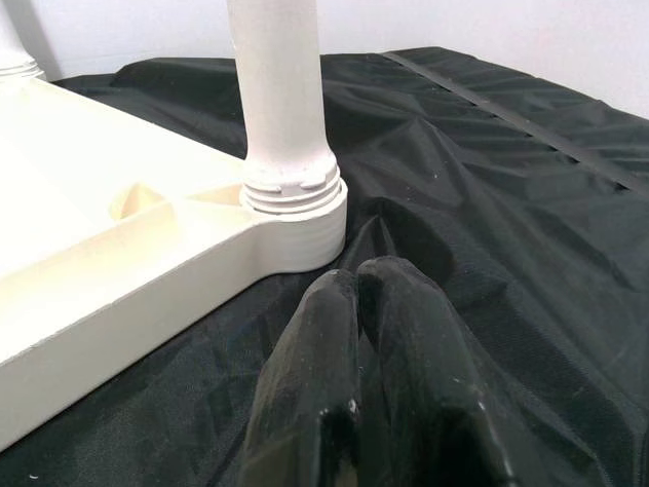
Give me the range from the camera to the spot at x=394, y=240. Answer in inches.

7.5 in

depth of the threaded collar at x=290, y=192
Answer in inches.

6.8 in

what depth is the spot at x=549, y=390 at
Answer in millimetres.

124 mm

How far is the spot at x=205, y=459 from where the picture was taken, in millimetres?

122 mm

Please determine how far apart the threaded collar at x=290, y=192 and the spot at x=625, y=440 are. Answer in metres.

0.134 m

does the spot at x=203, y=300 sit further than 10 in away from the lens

no

